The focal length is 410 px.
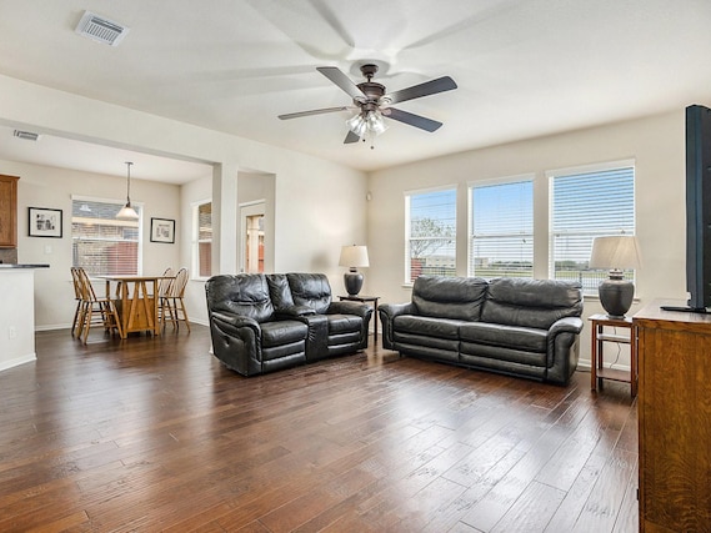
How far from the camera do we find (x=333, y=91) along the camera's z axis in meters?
3.66

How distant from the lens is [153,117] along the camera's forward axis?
4207mm

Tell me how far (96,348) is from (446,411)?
4.38m

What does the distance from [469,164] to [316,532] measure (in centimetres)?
491

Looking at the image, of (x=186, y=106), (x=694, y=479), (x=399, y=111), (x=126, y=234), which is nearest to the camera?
(x=694, y=479)

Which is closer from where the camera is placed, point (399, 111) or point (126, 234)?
point (399, 111)

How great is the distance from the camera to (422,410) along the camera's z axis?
3.09m

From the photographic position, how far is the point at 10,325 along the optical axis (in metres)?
4.03

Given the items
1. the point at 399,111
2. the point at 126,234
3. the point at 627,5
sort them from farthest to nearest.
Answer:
the point at 126,234
the point at 399,111
the point at 627,5

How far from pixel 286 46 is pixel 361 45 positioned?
53 cm

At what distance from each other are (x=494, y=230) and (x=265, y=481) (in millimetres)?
4335

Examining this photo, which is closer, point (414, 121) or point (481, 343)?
point (414, 121)

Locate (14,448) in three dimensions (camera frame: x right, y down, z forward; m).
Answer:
(-1.97, 1.05, 2.29)

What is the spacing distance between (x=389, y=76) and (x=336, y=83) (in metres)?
0.77

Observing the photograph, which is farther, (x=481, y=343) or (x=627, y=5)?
(x=481, y=343)

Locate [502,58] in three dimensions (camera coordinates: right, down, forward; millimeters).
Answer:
(1087, -1546, 3089)

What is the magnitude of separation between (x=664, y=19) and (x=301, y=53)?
7.58ft

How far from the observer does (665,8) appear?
2.49 m

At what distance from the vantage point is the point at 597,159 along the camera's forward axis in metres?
4.58

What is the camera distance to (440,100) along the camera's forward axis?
3.86m

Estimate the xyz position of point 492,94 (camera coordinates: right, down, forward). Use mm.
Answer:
(1225, -1546, 3735)

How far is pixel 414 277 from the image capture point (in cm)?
620

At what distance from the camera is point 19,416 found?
109 inches
